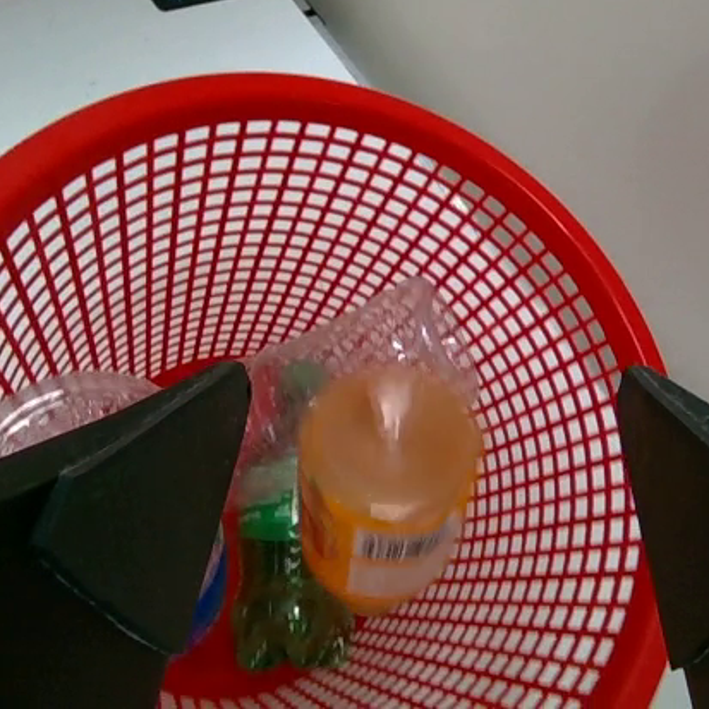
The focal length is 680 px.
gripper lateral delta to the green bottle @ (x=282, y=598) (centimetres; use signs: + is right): -8
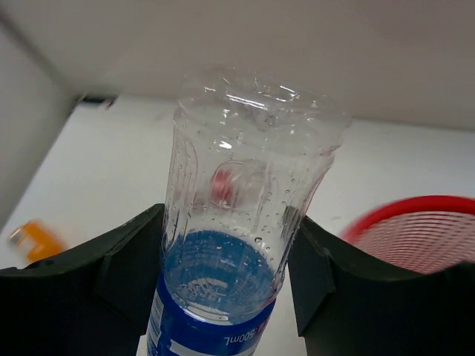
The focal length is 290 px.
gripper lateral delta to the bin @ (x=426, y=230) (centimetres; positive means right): +23
